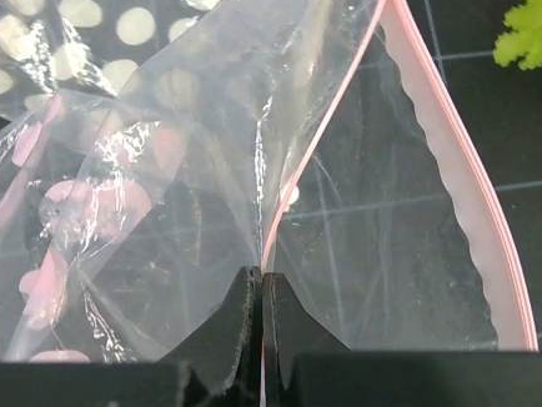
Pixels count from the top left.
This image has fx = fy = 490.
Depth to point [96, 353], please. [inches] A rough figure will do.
12 in.
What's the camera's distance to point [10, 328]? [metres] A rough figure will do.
0.32 m.
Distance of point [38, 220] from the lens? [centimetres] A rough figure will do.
33 cm.
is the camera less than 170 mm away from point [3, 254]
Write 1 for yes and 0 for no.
0
